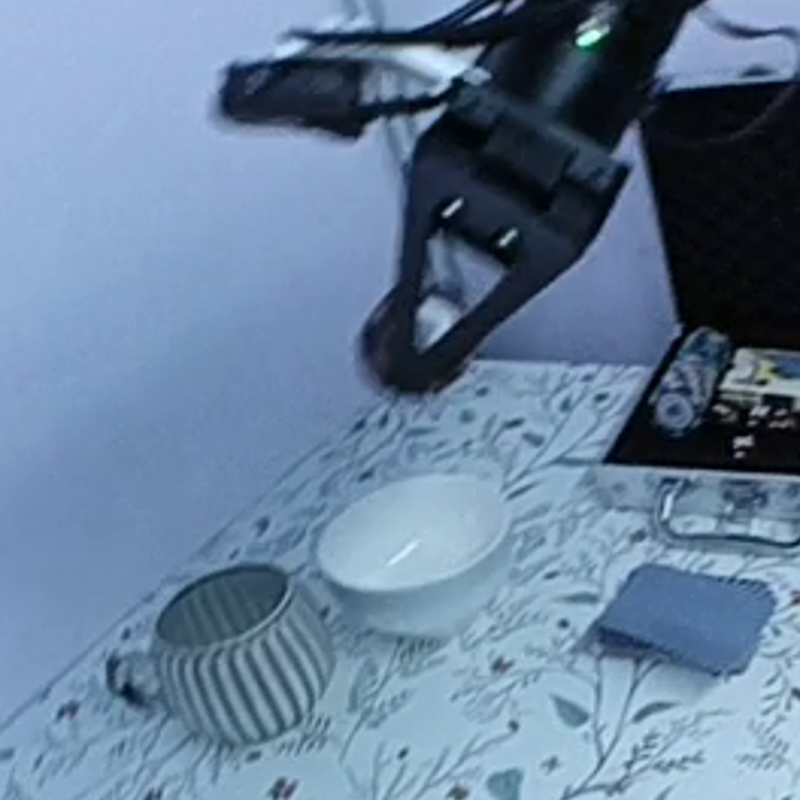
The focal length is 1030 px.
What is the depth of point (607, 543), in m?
0.65
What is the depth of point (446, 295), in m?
0.35
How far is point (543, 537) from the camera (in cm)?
67.2
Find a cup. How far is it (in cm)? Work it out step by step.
Location: (240, 659)
Opposite edges: (178, 716), (305, 595)
Apparent span = sqrt((305 - 178)^2 + (716 - 595)^2) = 175 px
Actual span: about 9.8 cm
Depth = focal length * actual span / apparent span = 1030 * 9.8 / 175 = 57.7 cm
